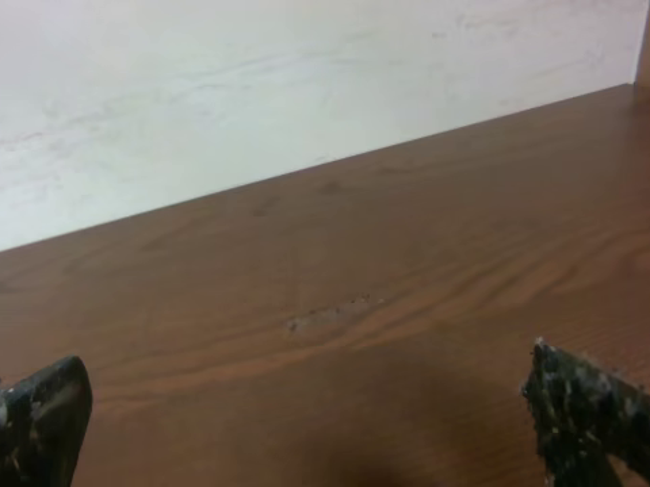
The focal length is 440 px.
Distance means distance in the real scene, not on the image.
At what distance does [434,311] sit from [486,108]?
373 millimetres

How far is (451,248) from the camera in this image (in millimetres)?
396

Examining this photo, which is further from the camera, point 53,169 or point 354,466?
point 53,169

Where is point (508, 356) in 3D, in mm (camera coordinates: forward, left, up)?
(291, -118, -73)

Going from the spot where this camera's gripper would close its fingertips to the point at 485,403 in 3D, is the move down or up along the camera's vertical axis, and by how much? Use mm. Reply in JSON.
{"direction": "down", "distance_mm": 61}

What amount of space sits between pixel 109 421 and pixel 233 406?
0.09 meters

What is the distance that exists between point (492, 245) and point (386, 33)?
11.66 inches

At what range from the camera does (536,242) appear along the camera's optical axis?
1.254ft

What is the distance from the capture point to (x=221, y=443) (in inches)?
10.77

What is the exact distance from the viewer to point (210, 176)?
0.57m

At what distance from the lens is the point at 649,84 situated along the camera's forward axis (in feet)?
1.94

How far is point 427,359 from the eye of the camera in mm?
300

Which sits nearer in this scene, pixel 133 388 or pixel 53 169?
pixel 133 388

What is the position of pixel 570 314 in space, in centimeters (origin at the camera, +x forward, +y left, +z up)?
(31.2, -16.9, -4.9)

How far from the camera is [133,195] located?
56.8cm

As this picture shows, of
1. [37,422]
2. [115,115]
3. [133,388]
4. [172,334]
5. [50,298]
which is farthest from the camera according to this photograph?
[115,115]

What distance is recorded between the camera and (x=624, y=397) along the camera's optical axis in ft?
0.24

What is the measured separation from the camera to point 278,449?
0.863 ft

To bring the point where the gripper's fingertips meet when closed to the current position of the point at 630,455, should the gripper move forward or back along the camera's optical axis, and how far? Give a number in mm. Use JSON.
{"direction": "back", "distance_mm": 25}

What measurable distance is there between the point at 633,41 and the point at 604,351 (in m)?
0.50

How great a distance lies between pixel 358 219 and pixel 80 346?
0.29 metres

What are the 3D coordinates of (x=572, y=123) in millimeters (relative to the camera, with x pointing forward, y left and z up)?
(560, -306, 149)

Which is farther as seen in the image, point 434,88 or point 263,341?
point 434,88

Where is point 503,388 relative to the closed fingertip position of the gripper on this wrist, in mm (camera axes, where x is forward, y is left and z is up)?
(178, -114, -54)

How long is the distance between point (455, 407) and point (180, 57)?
18.14 inches

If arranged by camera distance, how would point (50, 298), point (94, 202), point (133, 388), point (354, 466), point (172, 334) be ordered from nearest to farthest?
point (354, 466) → point (133, 388) → point (172, 334) → point (50, 298) → point (94, 202)

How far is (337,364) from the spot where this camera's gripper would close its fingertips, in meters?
0.22
